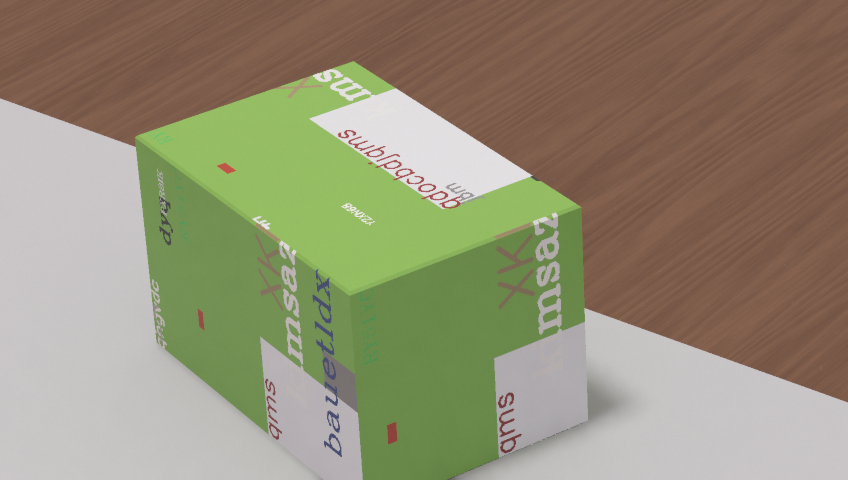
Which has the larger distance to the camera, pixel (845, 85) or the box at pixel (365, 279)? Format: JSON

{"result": "pixel (845, 85)"}

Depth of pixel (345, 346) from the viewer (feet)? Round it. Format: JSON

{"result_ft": 3}

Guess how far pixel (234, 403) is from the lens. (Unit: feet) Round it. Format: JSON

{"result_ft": 3}

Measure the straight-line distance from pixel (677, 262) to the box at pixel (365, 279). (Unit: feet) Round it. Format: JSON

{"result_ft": 7}

